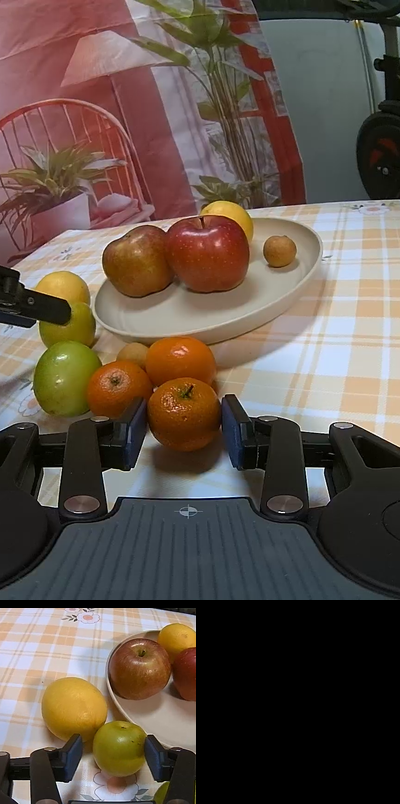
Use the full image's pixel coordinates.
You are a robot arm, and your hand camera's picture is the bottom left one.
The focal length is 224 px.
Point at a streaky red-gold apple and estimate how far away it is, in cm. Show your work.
Position in the image: (140, 669)
Opposite edges: (108, 677), (169, 661)
Span in the image = √((169 - 108)² + (677 - 661)²) = 63 px
Physical span ≈ 6.3 cm
Distance = focal length × physical span / span in the image = 224 × 6.3 / 63 = 22.4 cm
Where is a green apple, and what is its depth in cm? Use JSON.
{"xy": [119, 748], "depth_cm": 16.1}
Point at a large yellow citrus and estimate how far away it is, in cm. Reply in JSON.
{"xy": [73, 708], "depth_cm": 17.6}
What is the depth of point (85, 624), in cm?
35.0
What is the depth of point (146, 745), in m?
0.139
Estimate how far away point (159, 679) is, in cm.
21.6
